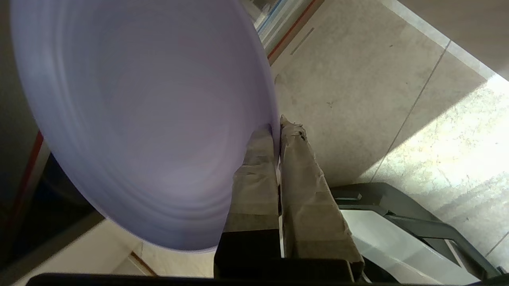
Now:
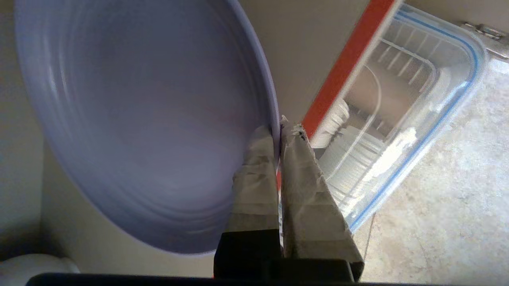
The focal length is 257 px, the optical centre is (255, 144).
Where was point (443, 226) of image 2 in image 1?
[312, 124]
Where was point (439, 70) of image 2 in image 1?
out of view
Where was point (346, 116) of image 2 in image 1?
out of view
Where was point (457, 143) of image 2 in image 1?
[333, 55]
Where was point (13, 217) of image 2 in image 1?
out of view
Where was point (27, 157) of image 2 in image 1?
out of view
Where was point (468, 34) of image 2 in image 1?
out of view
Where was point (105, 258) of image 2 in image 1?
out of view
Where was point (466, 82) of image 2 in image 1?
out of view
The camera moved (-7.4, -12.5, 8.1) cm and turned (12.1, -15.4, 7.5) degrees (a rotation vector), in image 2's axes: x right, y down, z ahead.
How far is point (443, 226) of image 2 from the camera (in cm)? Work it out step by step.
Match in image 1: (312, 124)
Lens distortion: small
Corrected for the turn = (312, 124) rotated by (-12.1, 15.4, -7.5) degrees = (392, 166)
Shift in y = 166 - 226 = -60 px
Pixels from centre = 166 - 144 = 22 px
Depth = (focal length * move down - pixels from centre * move ahead) / shift = (257 * (-12.5) - 22 * 8.1) / (-60) = (-3212.5 - 178.2) / (-60) = -3390.7 / (-60) = 56.5 cm
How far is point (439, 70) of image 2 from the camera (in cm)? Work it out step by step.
Match in image 1: out of view, so can't triangulate
Estimated depth ≈ 26.1 cm
